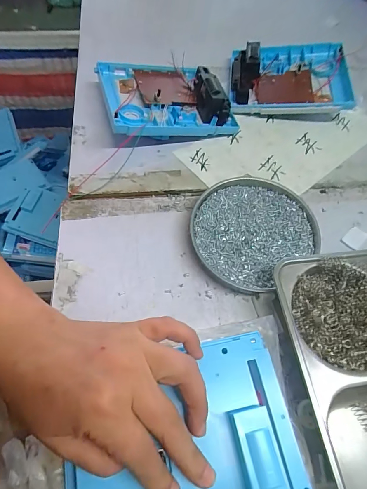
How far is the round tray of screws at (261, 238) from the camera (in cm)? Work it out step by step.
Edge pixels: (189, 236), (320, 236)
Actual span ~ 14.6 cm
Span in pixels = 320 - 189 = 131 px
Focal length ~ 310 px
Distance from the camera = focal length * actual span / span in pixels = 310 * 14.6 / 131 = 34.5 cm
